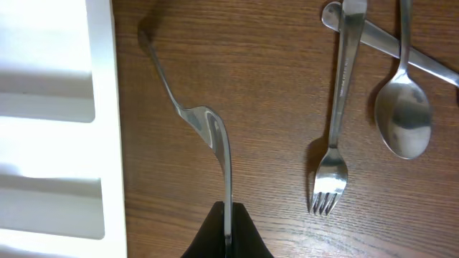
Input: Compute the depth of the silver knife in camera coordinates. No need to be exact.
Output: About 183 millimetres from the camera.
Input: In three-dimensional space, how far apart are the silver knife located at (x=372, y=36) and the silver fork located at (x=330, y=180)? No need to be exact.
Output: That's roughly 121 millimetres.
